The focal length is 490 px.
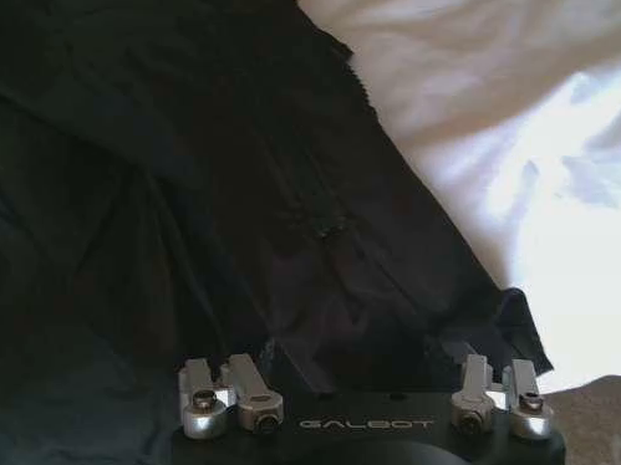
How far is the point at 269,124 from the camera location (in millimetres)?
278

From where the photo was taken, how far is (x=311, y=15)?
40.5cm

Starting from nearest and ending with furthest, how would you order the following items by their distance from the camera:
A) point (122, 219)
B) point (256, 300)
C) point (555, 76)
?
point (256, 300)
point (122, 219)
point (555, 76)

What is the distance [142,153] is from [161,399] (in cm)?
14.8

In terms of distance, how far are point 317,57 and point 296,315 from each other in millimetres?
159

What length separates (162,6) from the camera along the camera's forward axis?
310mm

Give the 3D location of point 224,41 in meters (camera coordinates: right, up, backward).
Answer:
(-0.051, 0.115, -0.295)

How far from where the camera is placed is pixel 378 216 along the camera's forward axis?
0.27 meters

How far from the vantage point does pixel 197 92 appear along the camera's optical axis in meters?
0.28

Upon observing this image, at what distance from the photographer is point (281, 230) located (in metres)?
0.26

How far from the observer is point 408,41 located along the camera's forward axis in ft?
1.24

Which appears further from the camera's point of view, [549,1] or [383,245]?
[549,1]

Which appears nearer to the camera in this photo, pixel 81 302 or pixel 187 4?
pixel 81 302

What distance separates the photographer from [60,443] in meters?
0.29

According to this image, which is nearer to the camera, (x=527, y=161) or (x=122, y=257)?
(x=122, y=257)

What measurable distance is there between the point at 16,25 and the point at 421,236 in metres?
0.29

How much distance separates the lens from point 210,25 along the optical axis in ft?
0.98

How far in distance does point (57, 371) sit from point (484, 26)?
38.7 cm

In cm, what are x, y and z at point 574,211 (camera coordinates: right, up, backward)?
(17.3, 1.3, -31.3)

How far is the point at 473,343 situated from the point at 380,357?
0.162 ft

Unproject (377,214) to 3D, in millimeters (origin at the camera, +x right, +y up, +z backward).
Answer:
(37, 10, -268)

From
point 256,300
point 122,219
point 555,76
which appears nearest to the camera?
point 256,300

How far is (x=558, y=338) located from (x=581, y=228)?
78 millimetres
